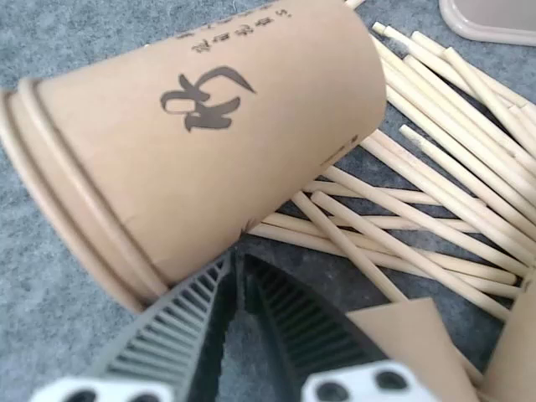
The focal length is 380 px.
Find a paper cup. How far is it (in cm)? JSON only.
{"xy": [155, 151], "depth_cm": 8.7}
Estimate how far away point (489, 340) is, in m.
0.16
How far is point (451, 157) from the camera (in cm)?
17.7
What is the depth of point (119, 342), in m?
0.09
